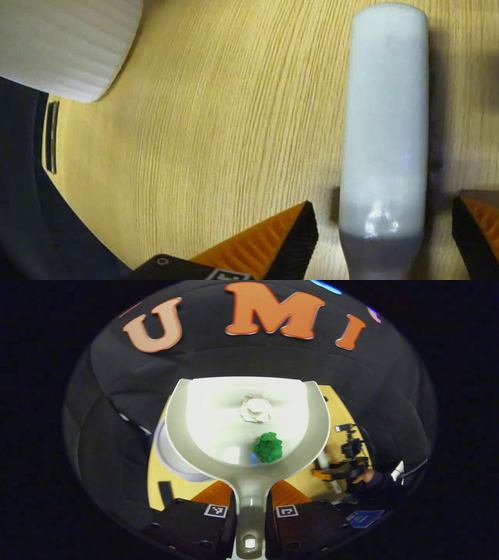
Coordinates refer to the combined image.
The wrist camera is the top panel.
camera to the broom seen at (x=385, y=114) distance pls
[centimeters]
10.6 cm
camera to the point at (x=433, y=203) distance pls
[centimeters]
12.7 cm
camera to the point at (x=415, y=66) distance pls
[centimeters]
10.1 cm
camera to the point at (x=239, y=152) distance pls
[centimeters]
20.2 cm
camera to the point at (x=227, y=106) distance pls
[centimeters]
21.1 cm
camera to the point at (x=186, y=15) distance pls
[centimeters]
25.6 cm
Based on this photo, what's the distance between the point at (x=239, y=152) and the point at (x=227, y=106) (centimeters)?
3.9 cm
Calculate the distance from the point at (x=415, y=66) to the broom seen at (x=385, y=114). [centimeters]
2.7 cm
